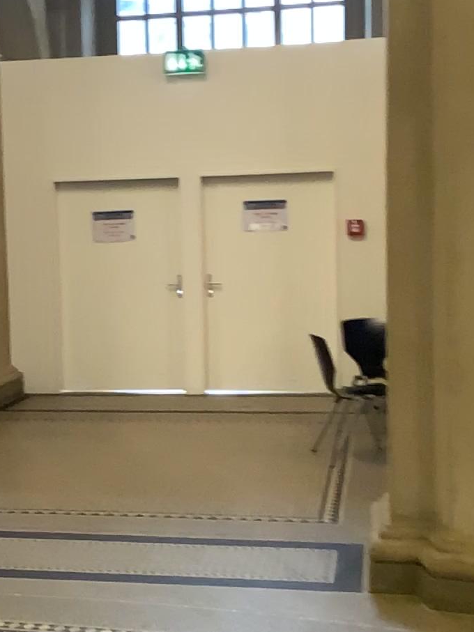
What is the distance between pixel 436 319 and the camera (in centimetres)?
460

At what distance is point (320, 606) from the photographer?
4443mm

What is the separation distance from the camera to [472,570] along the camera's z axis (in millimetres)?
4388

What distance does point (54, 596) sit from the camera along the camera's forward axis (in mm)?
4534

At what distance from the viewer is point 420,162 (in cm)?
455

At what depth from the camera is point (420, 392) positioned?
15.3 ft

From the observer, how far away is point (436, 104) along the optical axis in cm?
447
